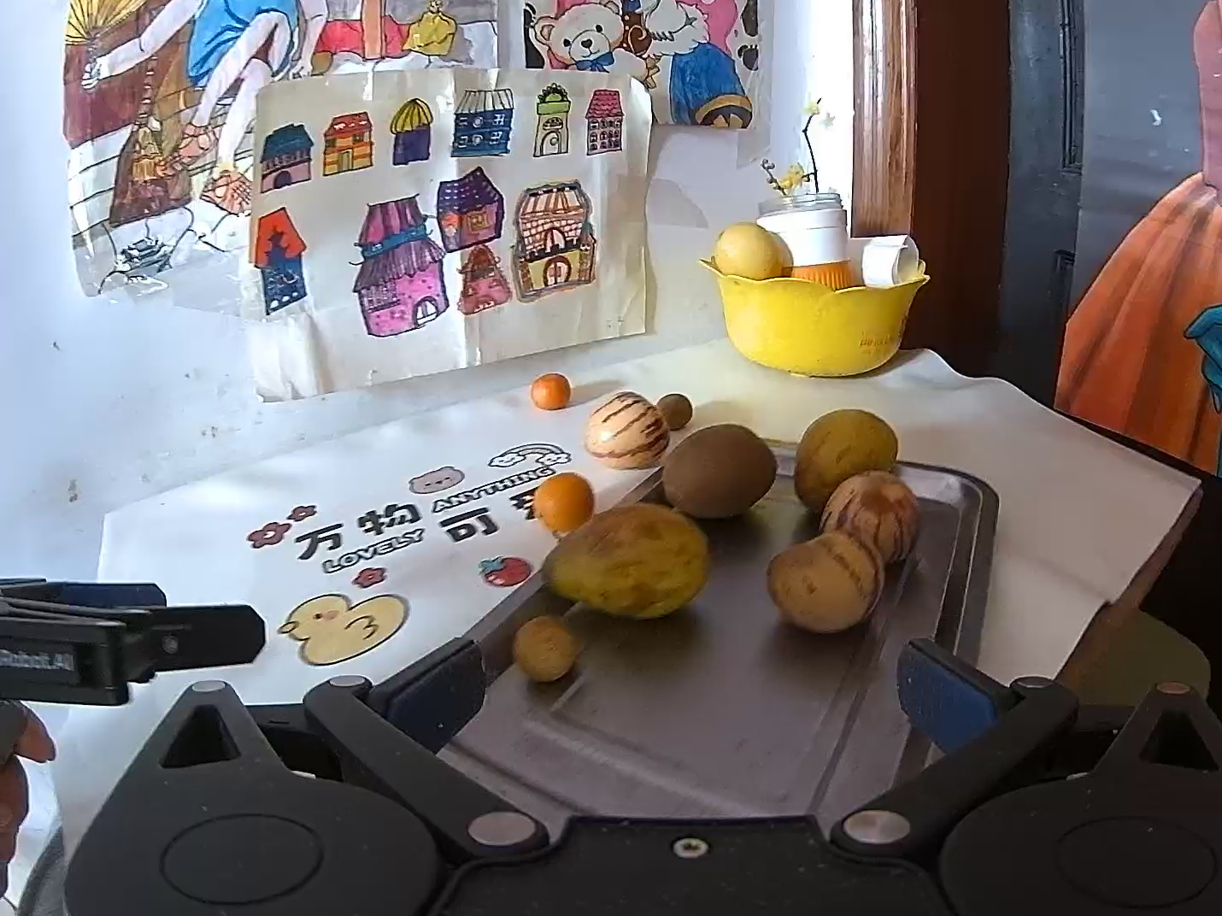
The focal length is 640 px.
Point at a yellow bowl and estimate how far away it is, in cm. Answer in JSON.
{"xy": [813, 330], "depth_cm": 51.7}
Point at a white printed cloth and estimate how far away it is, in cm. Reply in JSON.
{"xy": [214, 501], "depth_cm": 38.4}
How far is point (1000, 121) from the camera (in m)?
0.621
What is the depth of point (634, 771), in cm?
21.6
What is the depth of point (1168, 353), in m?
0.586
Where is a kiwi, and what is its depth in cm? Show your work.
Location: (720, 472)
Opposite edges: (683, 439), (751, 507)
Size in pixels = √((751 - 683)² + (507 - 439)²) = 96 px
Actual size ≈ 5.4 cm
Distance = focal length · actual size / size in pixels = 640 · 5.4 / 96 = 36.0 cm
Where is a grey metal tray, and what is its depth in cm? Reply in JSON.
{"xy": [770, 723], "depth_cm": 23.5}
